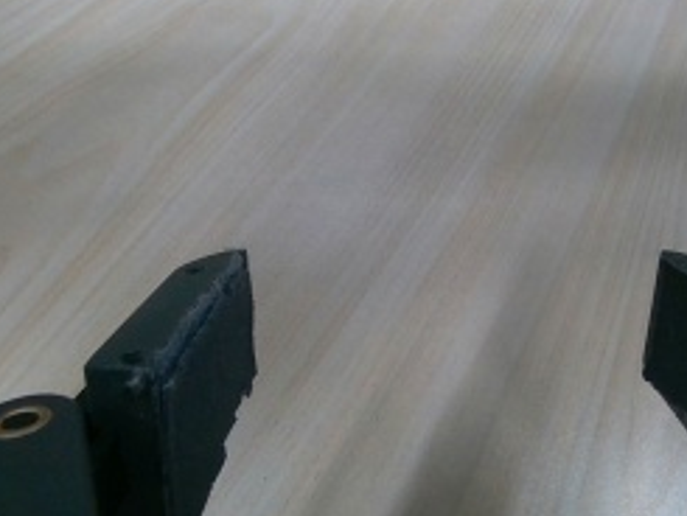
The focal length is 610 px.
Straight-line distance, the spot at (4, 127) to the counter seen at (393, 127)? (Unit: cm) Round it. 12 centimeters
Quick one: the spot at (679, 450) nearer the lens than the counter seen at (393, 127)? Yes
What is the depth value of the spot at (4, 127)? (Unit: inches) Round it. 8 inches
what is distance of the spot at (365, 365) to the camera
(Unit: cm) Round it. 15 centimeters
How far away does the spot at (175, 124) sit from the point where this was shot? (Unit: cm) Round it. 19 centimeters
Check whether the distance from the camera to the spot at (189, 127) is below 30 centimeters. Yes
